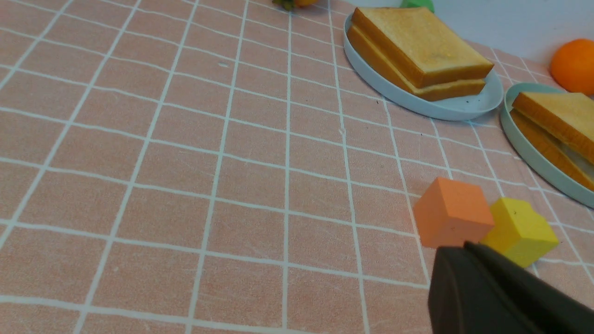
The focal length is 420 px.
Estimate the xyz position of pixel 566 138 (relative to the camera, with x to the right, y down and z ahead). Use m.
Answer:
(0.245, -0.031, 0.386)

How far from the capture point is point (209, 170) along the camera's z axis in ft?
0.916

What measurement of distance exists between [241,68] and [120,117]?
0.120 metres

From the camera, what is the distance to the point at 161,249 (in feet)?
0.759

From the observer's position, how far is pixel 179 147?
0.934ft

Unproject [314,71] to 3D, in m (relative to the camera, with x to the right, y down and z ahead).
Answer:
(0.014, -0.097, 0.401)

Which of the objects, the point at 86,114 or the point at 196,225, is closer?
the point at 196,225

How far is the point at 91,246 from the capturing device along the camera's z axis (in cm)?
22.0

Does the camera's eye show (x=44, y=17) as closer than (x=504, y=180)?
Yes

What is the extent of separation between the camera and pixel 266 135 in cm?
32.0

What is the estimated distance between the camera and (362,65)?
416 millimetres

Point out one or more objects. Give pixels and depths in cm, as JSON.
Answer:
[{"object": "orange cube", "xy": [453, 214], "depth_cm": 27.2}]

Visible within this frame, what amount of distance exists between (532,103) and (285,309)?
334mm

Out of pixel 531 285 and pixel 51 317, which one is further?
pixel 51 317

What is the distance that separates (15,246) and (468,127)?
1.262 ft

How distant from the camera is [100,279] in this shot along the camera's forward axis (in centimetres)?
21.1

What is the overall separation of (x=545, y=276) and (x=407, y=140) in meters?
0.149

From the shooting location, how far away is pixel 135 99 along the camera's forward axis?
0.301m
